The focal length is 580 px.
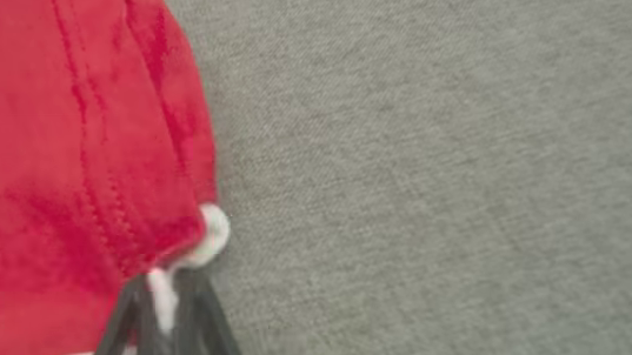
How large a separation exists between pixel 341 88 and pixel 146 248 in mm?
61

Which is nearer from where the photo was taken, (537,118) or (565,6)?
(537,118)

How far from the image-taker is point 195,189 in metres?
0.110

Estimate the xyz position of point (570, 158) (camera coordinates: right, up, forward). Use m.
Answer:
(0.046, 0.003, 0.126)

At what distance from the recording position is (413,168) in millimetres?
122

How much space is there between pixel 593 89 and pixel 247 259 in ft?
0.268

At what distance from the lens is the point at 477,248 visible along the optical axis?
11.1cm

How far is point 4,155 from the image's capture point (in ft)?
0.354

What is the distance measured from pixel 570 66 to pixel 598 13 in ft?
0.073

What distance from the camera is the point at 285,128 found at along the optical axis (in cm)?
12.8

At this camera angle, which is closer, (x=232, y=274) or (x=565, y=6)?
(x=232, y=274)

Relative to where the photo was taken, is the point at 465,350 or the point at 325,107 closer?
the point at 465,350

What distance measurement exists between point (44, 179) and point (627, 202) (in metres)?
0.106

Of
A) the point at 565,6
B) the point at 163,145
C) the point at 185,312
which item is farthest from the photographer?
the point at 565,6

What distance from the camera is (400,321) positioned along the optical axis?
0.101 metres

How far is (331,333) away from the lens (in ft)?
0.324

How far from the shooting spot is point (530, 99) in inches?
5.38

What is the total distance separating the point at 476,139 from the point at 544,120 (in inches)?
0.59

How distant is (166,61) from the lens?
12.9 cm

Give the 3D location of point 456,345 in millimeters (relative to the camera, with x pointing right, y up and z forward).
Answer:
(22, -27, 99)

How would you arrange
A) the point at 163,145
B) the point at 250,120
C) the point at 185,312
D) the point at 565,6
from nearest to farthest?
the point at 185,312, the point at 163,145, the point at 250,120, the point at 565,6

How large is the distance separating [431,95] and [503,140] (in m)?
0.018

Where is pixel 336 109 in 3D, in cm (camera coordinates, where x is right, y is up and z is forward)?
(0.4, 1.4, 13.3)
